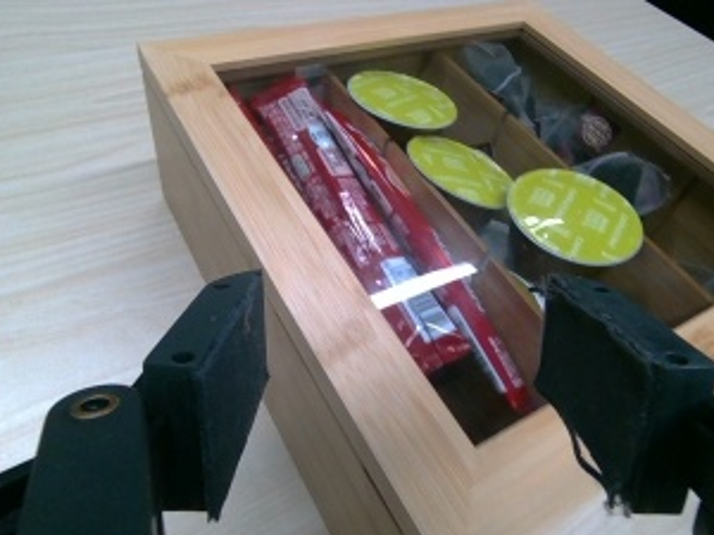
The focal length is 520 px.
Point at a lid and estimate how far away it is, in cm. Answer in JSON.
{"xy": [577, 219], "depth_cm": 19.8}
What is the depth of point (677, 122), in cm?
24.8
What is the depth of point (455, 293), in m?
0.18
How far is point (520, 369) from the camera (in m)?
0.17
